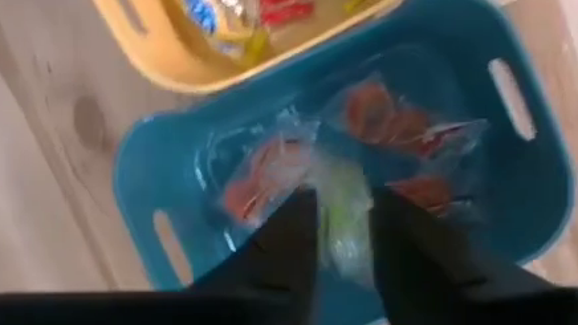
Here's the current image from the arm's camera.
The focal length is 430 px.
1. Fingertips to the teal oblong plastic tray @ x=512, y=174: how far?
3.7 inches
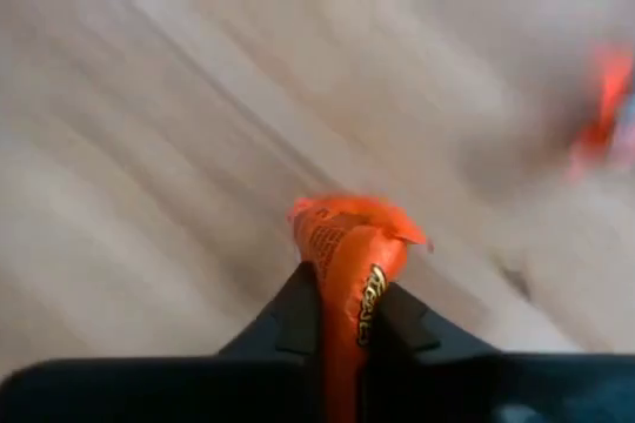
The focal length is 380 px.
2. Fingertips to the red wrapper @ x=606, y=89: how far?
4.4 inches
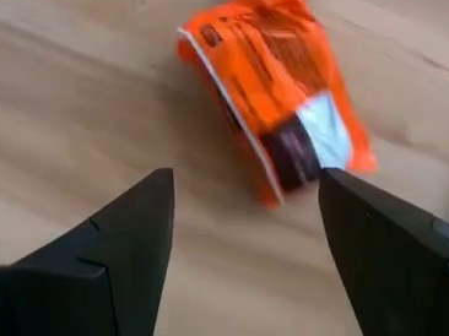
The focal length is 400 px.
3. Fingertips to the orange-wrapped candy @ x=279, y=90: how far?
1.6 inches
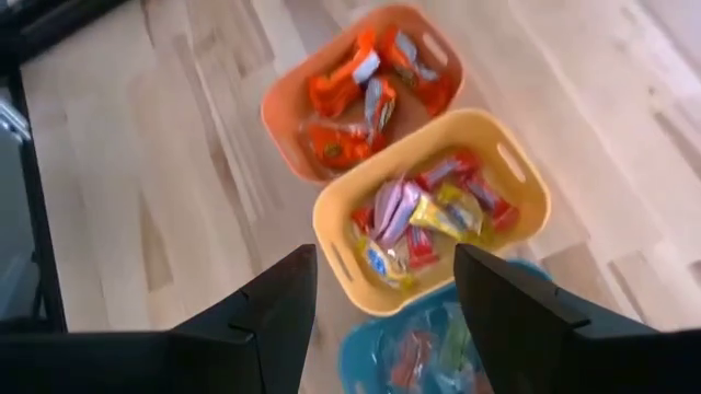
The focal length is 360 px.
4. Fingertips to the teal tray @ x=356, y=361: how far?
7.2 inches
